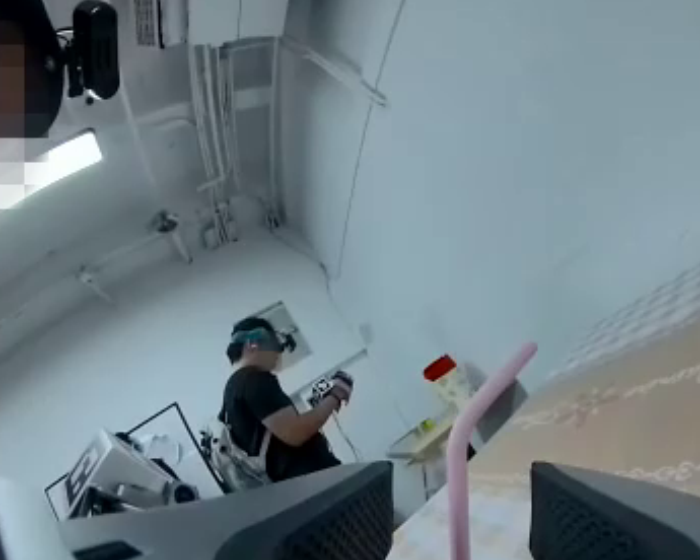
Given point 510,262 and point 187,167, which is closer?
point 510,262

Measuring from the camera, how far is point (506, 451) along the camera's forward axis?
1.319ft

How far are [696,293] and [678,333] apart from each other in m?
0.147

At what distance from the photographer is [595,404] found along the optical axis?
12.03 inches

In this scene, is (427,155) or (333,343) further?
(333,343)

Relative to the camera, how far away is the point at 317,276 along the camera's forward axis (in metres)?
2.395

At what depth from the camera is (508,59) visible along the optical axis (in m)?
0.679

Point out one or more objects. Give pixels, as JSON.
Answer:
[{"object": "pink straw", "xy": [457, 500]}]

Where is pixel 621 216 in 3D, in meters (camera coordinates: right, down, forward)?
(0.647, -0.183, 0.550)

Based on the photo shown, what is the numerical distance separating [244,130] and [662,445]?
2.331 metres

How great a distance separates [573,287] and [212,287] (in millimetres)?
2249

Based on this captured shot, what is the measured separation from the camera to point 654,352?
28.6cm

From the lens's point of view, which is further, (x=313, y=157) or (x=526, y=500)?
(x=313, y=157)

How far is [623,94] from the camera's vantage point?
0.451 metres

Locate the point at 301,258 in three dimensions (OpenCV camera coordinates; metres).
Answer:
(-0.372, -0.163, 2.442)

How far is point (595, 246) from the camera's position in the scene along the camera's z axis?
640 millimetres

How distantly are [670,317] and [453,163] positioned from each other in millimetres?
835

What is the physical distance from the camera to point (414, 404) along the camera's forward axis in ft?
6.441
